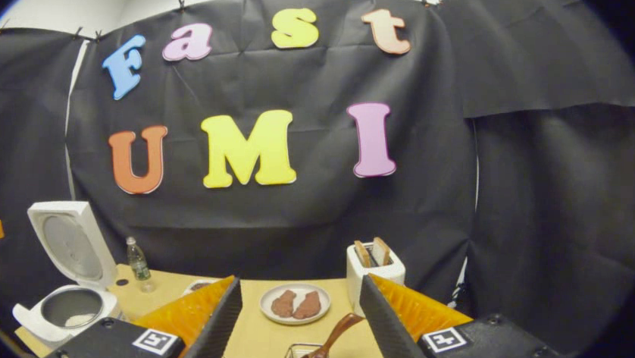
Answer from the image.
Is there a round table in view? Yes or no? no
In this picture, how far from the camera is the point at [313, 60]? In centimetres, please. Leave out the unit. 88.3
